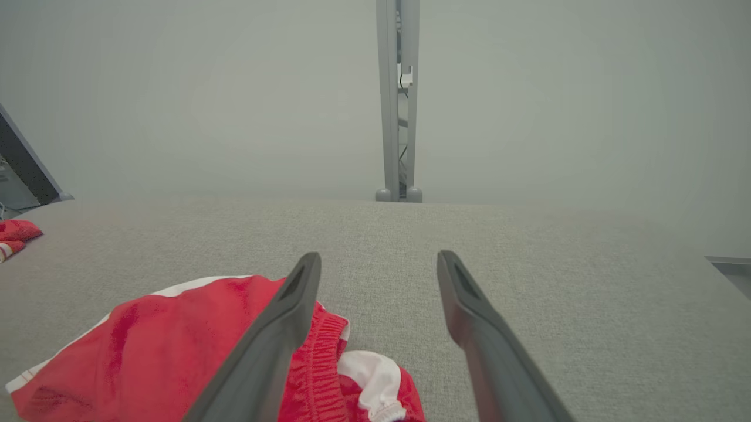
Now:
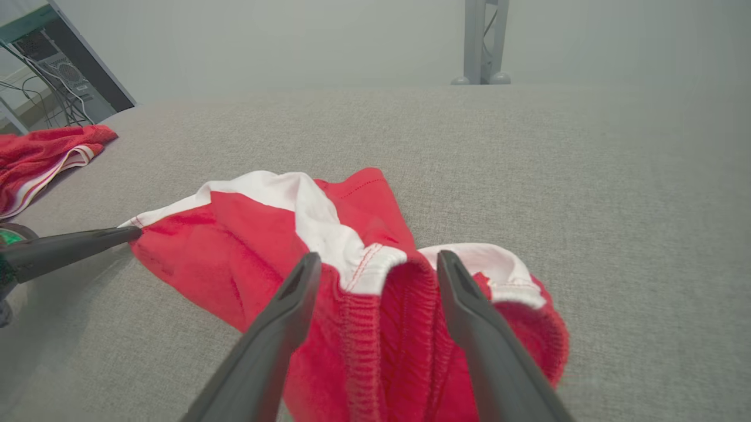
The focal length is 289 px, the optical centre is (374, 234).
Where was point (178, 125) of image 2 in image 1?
[113, 227]
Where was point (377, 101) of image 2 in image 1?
[309, 214]
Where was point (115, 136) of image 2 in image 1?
[39, 233]
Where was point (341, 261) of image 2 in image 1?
hidden
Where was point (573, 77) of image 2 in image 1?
[469, 191]
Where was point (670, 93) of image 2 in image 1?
[523, 214]
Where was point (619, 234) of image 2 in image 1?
hidden
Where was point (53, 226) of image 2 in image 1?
out of view
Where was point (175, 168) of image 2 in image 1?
[105, 272]
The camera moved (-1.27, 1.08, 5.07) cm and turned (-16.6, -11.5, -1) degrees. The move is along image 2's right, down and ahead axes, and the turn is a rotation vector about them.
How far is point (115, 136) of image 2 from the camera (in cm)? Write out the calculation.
In image 1: (39, 233)
Lens distortion: too large to triangulate
Depth ≈ 41.1 cm
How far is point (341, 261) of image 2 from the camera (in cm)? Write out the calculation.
In image 1: hidden, so can't triangulate
Depth ≈ 12.2 cm
